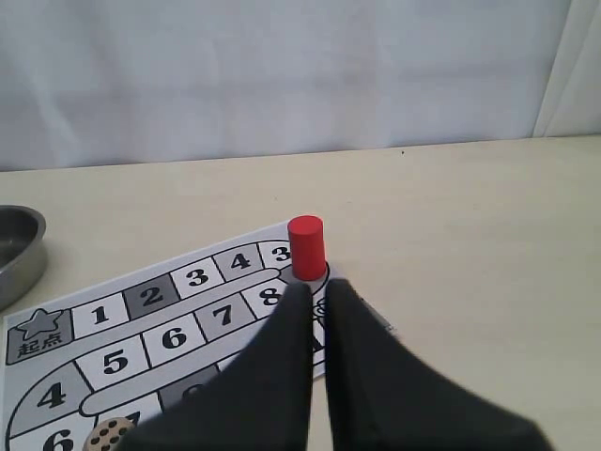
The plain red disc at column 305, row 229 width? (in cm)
3.2

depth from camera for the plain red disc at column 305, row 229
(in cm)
42.5

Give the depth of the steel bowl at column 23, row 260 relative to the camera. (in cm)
44.2

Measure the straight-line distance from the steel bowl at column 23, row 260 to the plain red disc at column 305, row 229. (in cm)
26.8

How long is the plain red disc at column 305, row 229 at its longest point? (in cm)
6.2

